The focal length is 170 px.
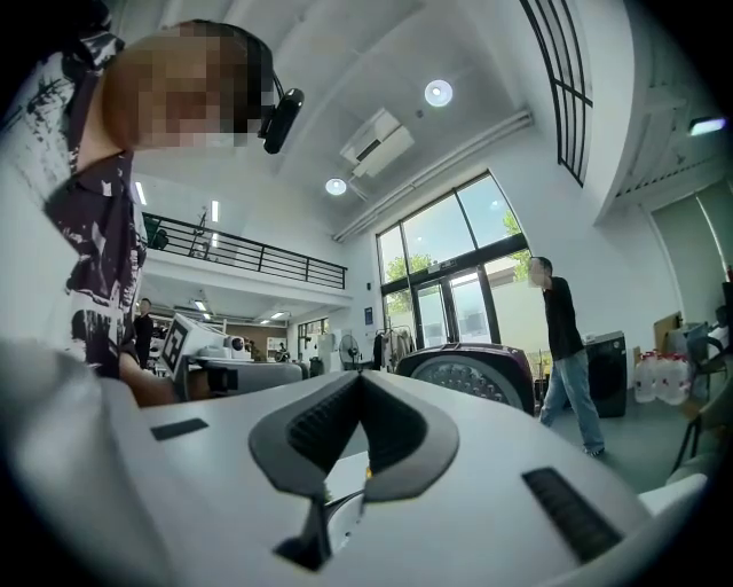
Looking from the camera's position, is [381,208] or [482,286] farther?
[381,208]

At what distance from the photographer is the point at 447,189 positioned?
3.555m

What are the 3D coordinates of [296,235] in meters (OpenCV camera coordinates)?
(-2.044, -1.592, 4.865)

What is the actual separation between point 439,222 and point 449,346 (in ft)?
13.812

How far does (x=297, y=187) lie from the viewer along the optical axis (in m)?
4.843

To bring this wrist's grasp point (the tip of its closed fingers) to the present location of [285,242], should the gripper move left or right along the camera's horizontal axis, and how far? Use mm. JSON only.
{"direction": "left", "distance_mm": 2233}

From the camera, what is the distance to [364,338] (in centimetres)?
447.3

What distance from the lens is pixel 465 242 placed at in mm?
3226

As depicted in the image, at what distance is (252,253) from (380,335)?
374.6 centimetres

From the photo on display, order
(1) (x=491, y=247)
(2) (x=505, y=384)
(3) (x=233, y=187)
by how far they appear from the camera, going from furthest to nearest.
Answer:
1. (3) (x=233, y=187)
2. (1) (x=491, y=247)
3. (2) (x=505, y=384)

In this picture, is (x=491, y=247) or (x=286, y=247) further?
(x=286, y=247)

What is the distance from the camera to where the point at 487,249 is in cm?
280.8

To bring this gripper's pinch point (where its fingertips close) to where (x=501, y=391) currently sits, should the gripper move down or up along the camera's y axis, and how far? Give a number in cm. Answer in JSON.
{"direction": "down", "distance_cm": 10.0}

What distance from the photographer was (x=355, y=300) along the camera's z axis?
5.060 meters

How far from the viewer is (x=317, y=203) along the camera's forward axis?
18.018 ft

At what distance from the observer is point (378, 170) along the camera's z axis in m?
3.744

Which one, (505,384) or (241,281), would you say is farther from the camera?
(241,281)

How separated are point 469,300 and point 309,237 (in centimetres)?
465.9

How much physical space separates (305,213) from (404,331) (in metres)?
4.612

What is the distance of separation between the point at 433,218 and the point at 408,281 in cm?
168.7

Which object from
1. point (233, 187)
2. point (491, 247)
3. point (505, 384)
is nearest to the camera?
point (505, 384)

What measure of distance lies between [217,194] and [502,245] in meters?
6.682

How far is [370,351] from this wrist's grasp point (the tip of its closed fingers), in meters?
4.390

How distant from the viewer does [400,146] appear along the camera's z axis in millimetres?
3125

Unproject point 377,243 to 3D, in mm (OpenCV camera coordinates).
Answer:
(401, -1388, 5207)

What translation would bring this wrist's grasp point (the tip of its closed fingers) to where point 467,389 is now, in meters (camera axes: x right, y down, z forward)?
(0.180, 0.115, 0.133)

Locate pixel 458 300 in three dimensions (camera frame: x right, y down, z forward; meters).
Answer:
(1.878, 0.244, 3.187)
